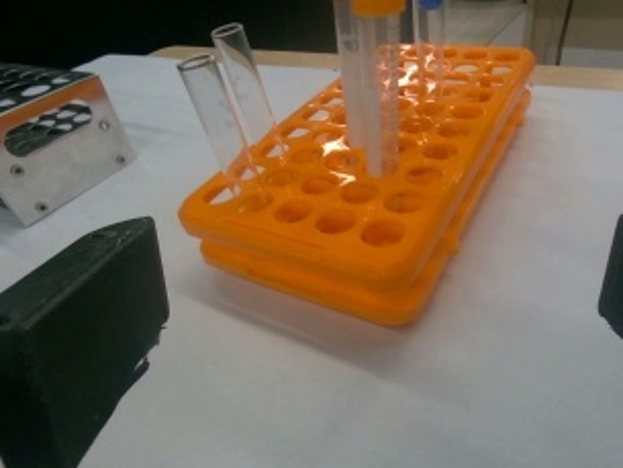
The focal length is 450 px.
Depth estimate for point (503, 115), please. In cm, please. Estimated at 25.2 cm.
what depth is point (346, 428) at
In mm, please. Around 170 mm.
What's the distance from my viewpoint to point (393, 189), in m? The depth is 0.203 m.
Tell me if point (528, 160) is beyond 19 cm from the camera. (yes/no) Yes.
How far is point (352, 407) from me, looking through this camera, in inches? 6.9 in, roughly.
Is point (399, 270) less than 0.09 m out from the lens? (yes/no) No.
